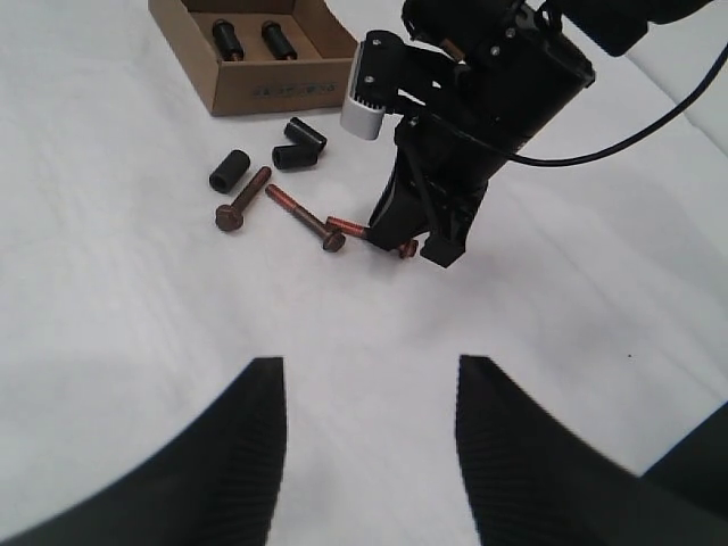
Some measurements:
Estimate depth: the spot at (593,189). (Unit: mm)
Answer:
609 millimeters
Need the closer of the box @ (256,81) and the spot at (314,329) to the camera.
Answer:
the spot at (314,329)
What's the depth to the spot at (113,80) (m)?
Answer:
0.441 meters
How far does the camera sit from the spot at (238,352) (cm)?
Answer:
34.3 centimeters
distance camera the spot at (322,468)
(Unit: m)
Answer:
0.329 meters
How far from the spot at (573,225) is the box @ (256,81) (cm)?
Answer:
33.0 centimeters
